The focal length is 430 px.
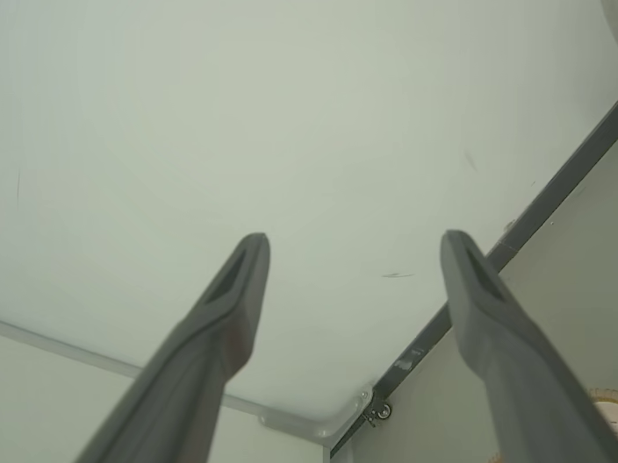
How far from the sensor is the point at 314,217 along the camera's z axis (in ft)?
2.658

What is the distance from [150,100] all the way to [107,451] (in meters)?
0.729

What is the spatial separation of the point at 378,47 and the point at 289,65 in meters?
0.137

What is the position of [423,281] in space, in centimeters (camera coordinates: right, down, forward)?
(23.8, 10.2, 87.9)

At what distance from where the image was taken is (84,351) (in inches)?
39.40

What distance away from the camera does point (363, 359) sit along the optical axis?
997mm

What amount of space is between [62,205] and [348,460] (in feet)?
2.935

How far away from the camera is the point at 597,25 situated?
636 millimetres

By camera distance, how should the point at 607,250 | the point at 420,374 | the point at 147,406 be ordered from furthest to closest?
the point at 420,374 > the point at 607,250 > the point at 147,406

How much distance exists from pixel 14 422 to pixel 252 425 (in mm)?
510

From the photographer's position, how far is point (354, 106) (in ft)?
2.322

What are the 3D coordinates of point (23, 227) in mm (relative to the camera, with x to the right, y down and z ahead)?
(-536, -7, 842)

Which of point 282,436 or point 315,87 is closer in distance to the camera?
point 315,87

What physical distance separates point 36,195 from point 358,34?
0.623 m

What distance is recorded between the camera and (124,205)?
81.3 cm

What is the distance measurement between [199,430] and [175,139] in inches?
28.68

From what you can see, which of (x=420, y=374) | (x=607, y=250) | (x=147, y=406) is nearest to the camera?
(x=147, y=406)

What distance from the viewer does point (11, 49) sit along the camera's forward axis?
680 millimetres

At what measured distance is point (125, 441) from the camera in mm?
62

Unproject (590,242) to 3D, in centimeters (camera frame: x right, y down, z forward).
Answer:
(46.5, 1.7, 68.8)

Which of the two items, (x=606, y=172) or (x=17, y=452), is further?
(x=17, y=452)

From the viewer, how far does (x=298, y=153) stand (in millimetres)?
749

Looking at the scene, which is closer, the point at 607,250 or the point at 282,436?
the point at 607,250
